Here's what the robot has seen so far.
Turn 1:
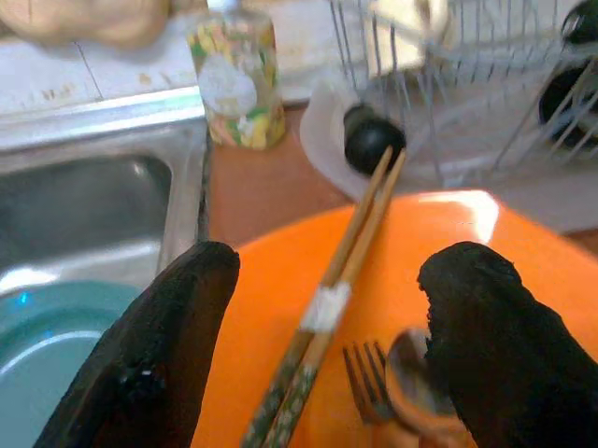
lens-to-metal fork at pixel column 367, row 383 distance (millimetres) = 185
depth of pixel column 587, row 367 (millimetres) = 60
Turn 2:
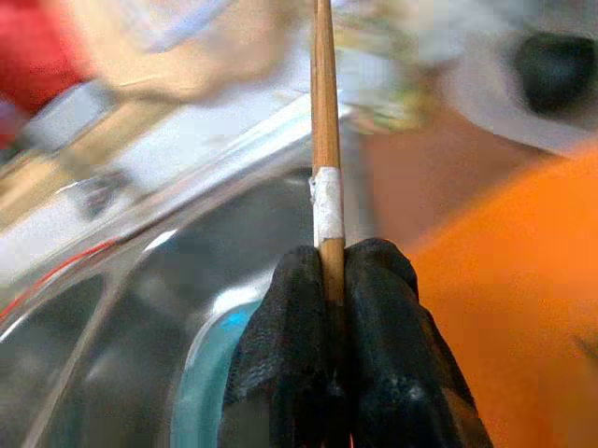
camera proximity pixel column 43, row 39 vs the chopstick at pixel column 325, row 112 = chopstick at pixel column 325, row 112
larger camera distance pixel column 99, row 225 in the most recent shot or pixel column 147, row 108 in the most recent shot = pixel column 99, row 225 in the most recent shot
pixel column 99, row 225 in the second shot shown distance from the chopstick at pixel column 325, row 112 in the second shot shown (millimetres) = 660
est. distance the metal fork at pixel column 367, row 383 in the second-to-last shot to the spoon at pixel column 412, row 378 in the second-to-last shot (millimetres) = 24
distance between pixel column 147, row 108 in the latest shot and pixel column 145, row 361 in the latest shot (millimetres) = 351
